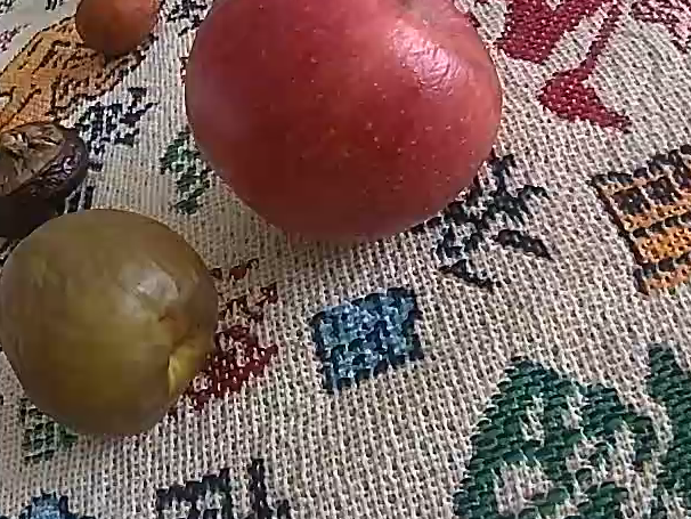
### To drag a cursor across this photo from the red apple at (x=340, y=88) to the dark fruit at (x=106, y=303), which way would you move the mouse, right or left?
left

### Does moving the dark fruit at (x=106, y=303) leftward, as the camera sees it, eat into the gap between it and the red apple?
no

